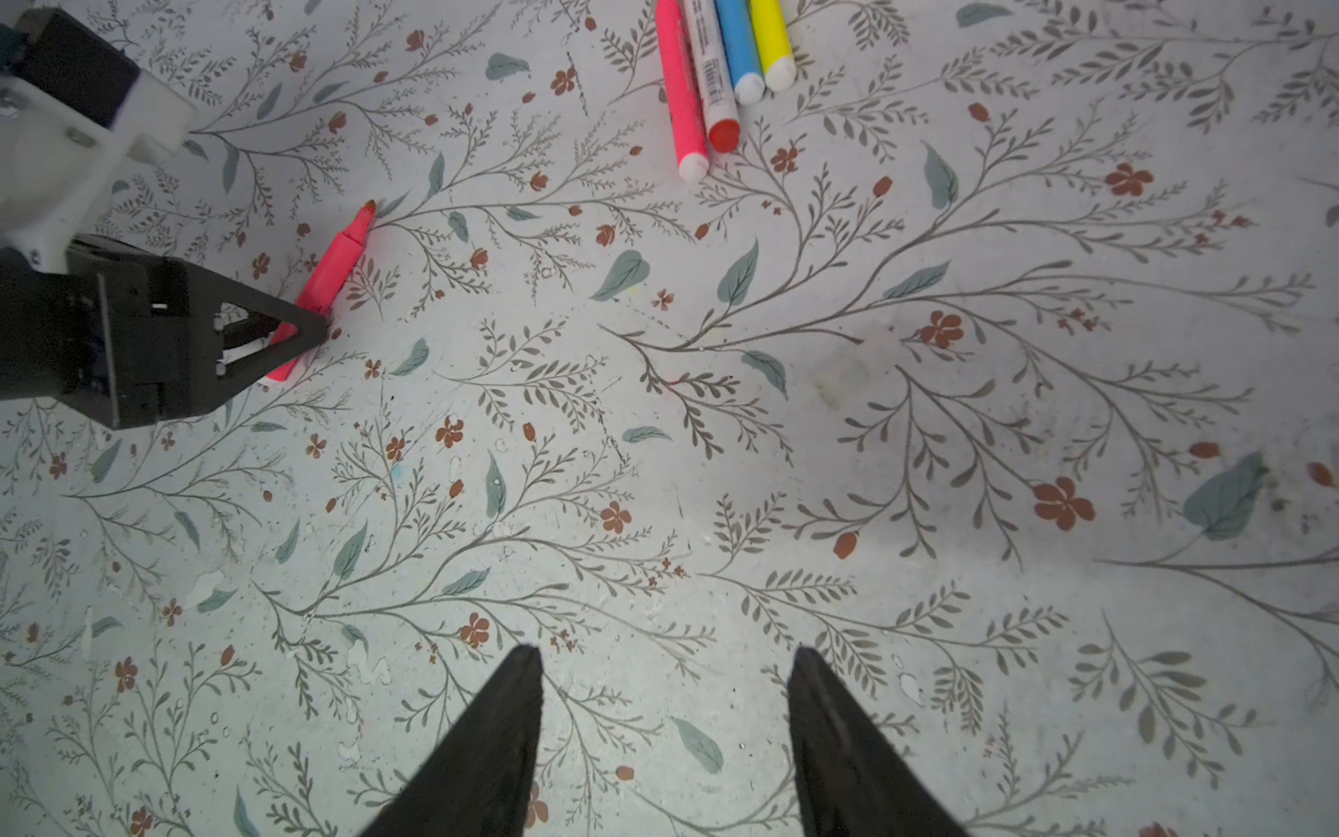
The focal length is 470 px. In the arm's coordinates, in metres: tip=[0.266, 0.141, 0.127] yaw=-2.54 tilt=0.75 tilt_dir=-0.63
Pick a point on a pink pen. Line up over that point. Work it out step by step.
Pink pen: pixel (681, 85)
Spot straight below the gripper: (737, 592)
Error right in the picture ~ -0.016 m
Error up in the picture ~ 0.231 m
Picture right, in the arm's axes = (cos(yaw), sin(yaw)) = (cos(-2.54), sin(-2.54)) = (-0.824, -0.566)
Picture up, in the arm's axes = (-sin(yaw), cos(yaw)) = (0.566, -0.824)
Move = error right * picture right + error up * picture up = -0.016 * (-0.824, -0.566) + 0.231 * (0.566, -0.824) = (0.144, -0.181) m
New position = tip + move = (0.266, 0.141) + (0.144, -0.181) = (0.410, -0.040) m
Distance to move = sqrt(0.144**2 + (-0.181)**2) = 0.231 m
Lined up to begin with (within 0.02 m)? 0.231 >= 0.02, so no
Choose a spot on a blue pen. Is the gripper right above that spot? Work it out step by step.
Blue pen: pixel (755, 85)
Spot straight below the gripper: (737, 592)
Error right in the picture ~ 0.020 m
Error up in the picture ~ 0.224 m
Picture right, in the arm's axes = (cos(yaw), sin(yaw)) = (cos(-2.54), sin(-2.54)) = (-0.824, -0.566)
Picture up, in the arm's axes = (-sin(yaw), cos(yaw)) = (0.566, -0.824)
Move = error right * picture right + error up * picture up = 0.020 * (-0.824, -0.566) + 0.224 * (0.566, -0.824) = (0.110, -0.196) m
New position = tip + move = (0.266, 0.141) + (0.110, -0.196) = (0.376, -0.055) m
Distance to move = sqrt(0.110**2 + (-0.196)**2) = 0.225 m
Lined up (within 0.02 m)? 0.225 >= 0.02, so no
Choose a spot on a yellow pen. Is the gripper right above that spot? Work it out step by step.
Yellow pen: pixel (778, 47)
Spot straight below the gripper: (737, 592)
Error right in the picture ~ 0.032 m
Error up in the picture ~ 0.238 m
Picture right, in the arm's axes = (cos(yaw), sin(yaw)) = (cos(-2.54), sin(-2.54)) = (-0.824, -0.566)
Picture up, in the arm's axes = (-sin(yaw), cos(yaw)) = (0.566, -0.824)
Move = error right * picture right + error up * picture up = 0.032 * (-0.824, -0.566) + 0.238 * (0.566, -0.824) = (0.108, -0.214) m
New position = tip + move = (0.266, 0.141) + (0.108, -0.214) = (0.374, -0.073) m
Distance to move = sqrt(0.108**2 + (-0.214)**2) = 0.240 m
Lined up (within 0.02 m)? 0.240 >= 0.02, so no
